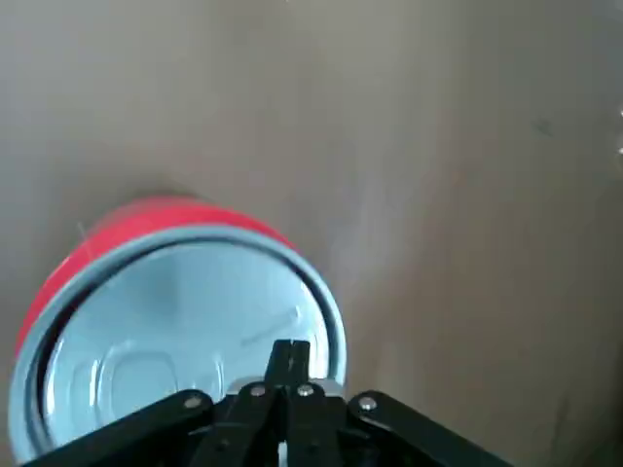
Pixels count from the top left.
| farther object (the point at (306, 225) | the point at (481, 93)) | The point at (481, 93) |
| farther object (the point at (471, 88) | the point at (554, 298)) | The point at (554, 298) |
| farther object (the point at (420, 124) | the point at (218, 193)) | The point at (420, 124) |
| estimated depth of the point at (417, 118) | 47.6 cm |
